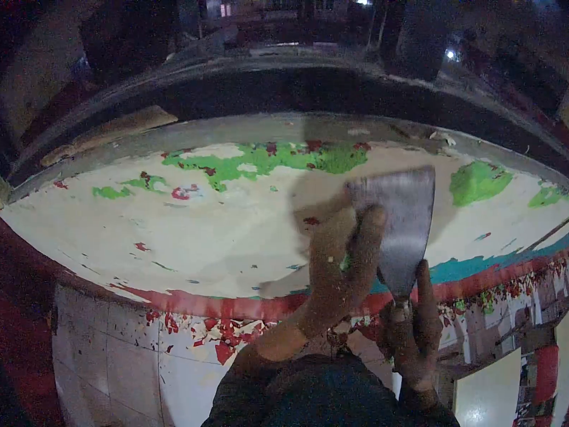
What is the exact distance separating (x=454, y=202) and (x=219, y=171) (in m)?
0.227

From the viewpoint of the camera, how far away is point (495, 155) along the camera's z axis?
13.3cm

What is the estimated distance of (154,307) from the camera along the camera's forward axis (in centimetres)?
127.0

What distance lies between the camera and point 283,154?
141mm

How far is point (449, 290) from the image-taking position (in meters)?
1.197

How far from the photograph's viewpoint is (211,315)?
1244 mm

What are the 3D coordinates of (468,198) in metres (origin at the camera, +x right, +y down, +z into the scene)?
(0.197, -0.019, 0.175)

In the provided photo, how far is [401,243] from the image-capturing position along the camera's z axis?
165mm

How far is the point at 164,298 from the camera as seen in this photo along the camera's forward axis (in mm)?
1274

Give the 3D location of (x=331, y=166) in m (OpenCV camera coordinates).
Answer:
(0.033, -0.033, 0.149)

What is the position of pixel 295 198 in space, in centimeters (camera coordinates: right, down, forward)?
(0.9, -1.3, 18.0)

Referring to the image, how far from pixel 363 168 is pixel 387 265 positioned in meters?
0.088

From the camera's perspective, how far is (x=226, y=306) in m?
1.278

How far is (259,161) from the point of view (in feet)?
0.482
